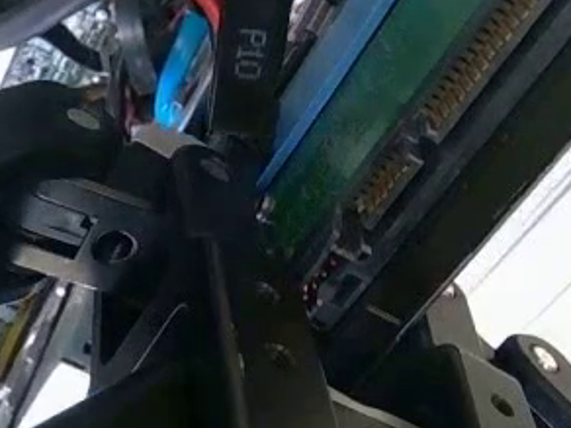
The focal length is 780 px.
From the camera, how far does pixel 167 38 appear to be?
0.743 feet

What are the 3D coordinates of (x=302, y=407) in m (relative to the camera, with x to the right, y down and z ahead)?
(0.002, 0.019, 0.077)

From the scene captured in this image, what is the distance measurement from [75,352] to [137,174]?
0.410 feet

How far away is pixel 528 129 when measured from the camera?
9.4 cm

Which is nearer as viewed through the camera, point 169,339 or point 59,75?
point 169,339

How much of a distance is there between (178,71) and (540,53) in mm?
148

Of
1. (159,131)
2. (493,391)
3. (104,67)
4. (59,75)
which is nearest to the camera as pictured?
(493,391)

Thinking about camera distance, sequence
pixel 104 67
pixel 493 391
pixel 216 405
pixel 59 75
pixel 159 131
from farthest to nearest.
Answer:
pixel 59 75 → pixel 104 67 → pixel 159 131 → pixel 493 391 → pixel 216 405

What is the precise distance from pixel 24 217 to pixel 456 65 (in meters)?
0.059

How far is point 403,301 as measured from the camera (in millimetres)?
108

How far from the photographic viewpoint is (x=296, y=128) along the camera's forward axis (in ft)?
0.412

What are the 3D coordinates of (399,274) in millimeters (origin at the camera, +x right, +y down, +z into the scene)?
(16, 8, 107)

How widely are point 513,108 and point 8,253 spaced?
0.219 feet

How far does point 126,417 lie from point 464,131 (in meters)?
0.053

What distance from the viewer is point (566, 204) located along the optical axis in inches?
14.98

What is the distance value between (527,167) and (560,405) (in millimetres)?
36

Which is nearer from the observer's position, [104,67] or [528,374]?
[528,374]

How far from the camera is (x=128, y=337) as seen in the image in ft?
0.342

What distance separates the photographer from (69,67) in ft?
1.049

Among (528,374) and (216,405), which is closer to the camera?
(216,405)

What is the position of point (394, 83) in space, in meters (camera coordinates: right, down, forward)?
(0.015, -0.018, 0.107)

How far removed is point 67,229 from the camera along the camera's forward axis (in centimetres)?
10.2

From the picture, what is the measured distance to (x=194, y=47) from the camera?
22.3cm
